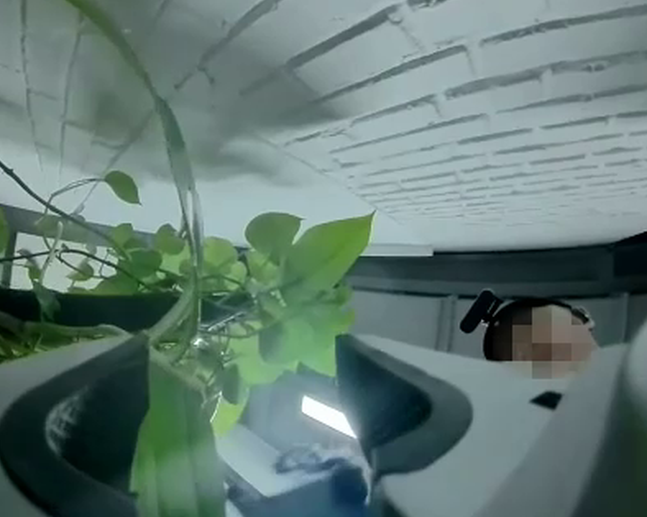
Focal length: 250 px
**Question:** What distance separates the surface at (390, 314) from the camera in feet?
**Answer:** Around 7.3 feet

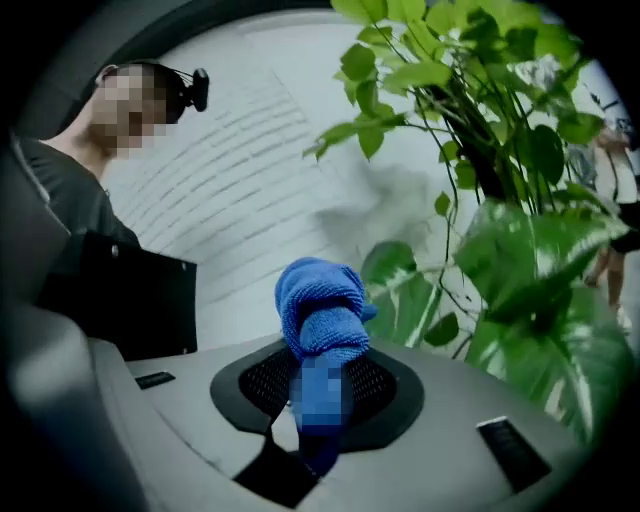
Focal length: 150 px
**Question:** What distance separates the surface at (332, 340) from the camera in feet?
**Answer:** Around 0.2 feet

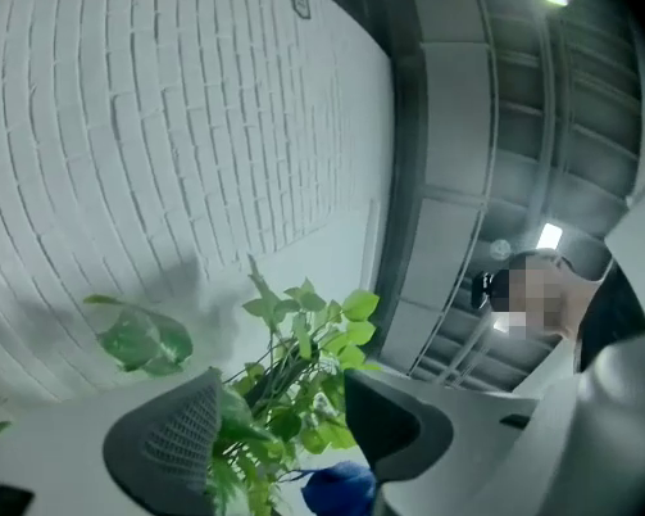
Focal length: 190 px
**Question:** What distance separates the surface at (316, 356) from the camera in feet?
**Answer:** Around 2.1 feet

